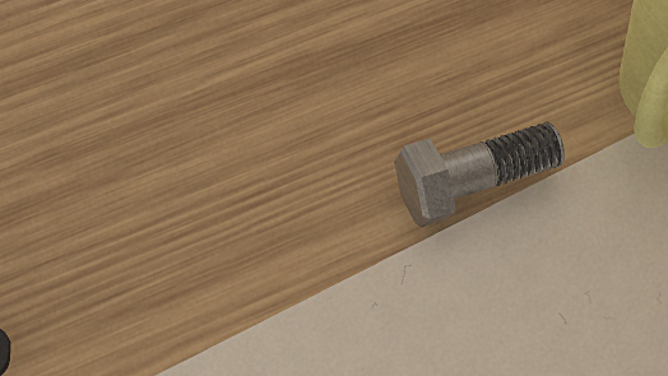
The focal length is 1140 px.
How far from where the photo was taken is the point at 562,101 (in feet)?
1.686

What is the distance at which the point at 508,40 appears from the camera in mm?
542

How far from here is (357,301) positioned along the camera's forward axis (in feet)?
1.466

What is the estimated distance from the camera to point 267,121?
51.5 centimetres

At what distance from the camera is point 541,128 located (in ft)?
1.544

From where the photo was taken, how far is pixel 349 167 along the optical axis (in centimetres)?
49.4

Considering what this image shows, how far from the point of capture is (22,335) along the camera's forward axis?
1.459ft

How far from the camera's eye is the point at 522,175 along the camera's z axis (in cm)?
46.7

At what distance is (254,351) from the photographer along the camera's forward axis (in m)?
0.434
